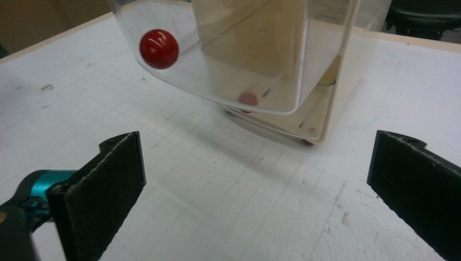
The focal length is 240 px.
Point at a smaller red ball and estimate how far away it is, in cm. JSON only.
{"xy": [159, 46], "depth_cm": 10.1}
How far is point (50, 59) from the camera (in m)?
0.434
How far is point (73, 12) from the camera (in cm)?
155.4
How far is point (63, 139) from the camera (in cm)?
27.1
